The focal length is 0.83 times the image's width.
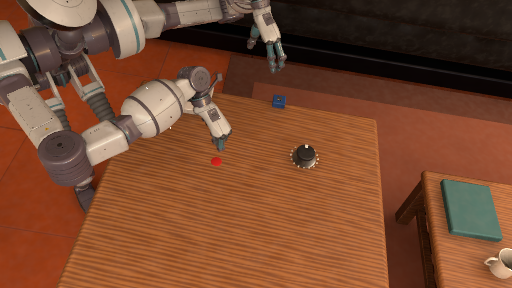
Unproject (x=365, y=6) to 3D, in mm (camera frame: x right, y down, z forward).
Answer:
(644, -808, 2505)

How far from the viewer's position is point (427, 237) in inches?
83.67

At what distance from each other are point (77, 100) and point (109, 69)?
13.13 inches

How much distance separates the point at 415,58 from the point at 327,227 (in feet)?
6.76

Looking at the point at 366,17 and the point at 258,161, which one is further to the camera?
the point at 366,17

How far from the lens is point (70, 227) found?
7.141ft

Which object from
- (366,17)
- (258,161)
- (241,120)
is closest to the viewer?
(258,161)

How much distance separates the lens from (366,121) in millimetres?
1764

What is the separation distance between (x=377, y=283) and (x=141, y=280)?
0.72 meters

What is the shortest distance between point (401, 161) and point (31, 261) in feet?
6.96

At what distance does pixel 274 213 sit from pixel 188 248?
1.019 ft

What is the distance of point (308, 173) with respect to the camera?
61.74 inches

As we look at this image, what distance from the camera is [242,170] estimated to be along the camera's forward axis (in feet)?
5.06

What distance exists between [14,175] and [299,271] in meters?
1.77

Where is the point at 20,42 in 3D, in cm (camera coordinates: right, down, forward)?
(-70.4, -30.4, 127.4)

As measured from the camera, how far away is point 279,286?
51.06 inches

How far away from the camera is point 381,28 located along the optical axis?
2813 mm

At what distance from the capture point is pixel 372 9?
2517 millimetres

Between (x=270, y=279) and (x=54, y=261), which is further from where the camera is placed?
(x=54, y=261)

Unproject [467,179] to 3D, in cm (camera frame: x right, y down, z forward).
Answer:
(103.5, 17.4, 208.6)

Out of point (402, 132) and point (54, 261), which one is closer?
point (54, 261)

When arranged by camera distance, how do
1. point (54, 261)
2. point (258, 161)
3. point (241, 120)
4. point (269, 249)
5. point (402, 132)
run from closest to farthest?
1. point (269, 249)
2. point (258, 161)
3. point (241, 120)
4. point (54, 261)
5. point (402, 132)

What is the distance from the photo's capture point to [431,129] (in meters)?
2.85
